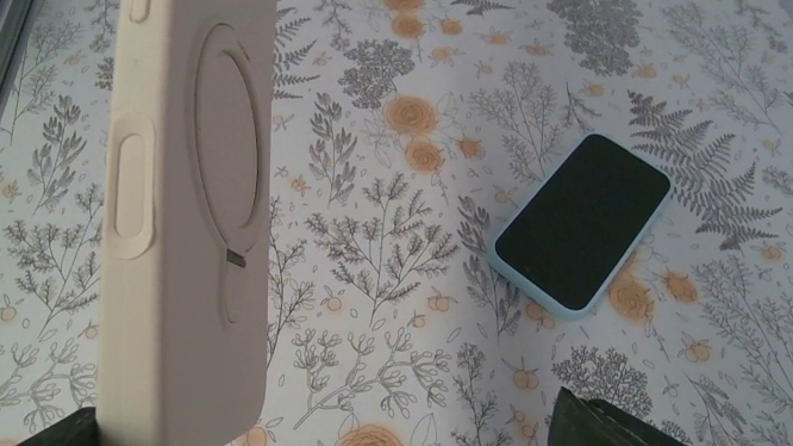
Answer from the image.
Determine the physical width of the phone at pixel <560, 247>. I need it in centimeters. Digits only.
7.4

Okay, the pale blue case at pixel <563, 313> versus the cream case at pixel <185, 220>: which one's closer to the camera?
cream case

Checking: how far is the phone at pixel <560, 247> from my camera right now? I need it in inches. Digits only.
13.5

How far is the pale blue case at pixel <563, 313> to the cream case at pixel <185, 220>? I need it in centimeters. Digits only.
28.8

